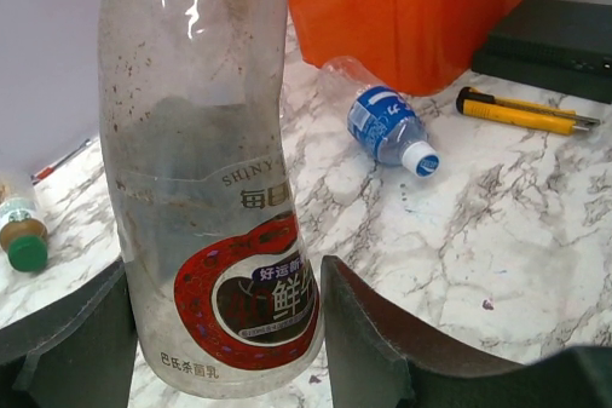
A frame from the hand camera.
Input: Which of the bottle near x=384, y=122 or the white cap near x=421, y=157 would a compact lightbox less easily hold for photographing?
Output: the bottle
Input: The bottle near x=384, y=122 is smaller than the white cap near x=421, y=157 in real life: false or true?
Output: false
